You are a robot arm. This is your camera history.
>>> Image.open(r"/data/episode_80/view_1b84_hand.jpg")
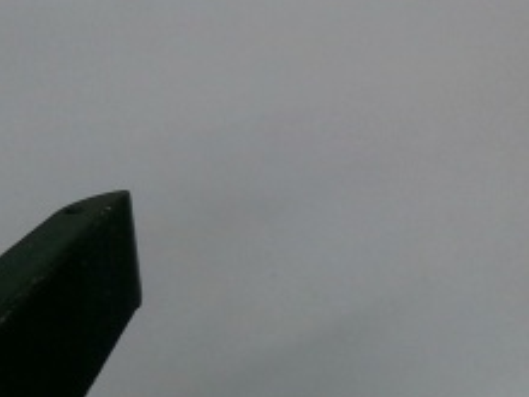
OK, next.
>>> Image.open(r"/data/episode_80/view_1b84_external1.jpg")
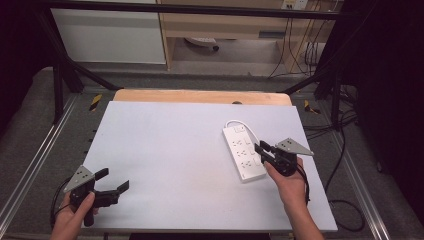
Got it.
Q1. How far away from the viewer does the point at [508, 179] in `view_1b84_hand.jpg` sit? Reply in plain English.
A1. The point at [508, 179] in `view_1b84_hand.jpg` sits 22.0 centimetres from the camera.

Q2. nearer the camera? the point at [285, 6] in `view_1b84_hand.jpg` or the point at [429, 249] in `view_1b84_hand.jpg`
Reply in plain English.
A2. Between the point at [285, 6] in `view_1b84_hand.jpg` and the point at [429, 249] in `view_1b84_hand.jpg`, the one that comes first in depth is the point at [429, 249] in `view_1b84_hand.jpg`.

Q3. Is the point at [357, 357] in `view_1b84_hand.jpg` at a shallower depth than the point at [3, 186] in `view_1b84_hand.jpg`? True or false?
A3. true

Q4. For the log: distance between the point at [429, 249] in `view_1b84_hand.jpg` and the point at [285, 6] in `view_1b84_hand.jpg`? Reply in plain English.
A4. Between the point at [429, 249] in `view_1b84_hand.jpg` and the point at [285, 6] in `view_1b84_hand.jpg`, the distance is 18.5 centimetres.

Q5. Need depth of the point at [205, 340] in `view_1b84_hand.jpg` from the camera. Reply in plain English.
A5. Measured from the camera, the point at [205, 340] in `view_1b84_hand.jpg` is 16.0 centimetres away.

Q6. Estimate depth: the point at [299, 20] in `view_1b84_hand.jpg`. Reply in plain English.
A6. The camera sees the point at [299, 20] in `view_1b84_hand.jpg` at a depth of 29.7 centimetres.

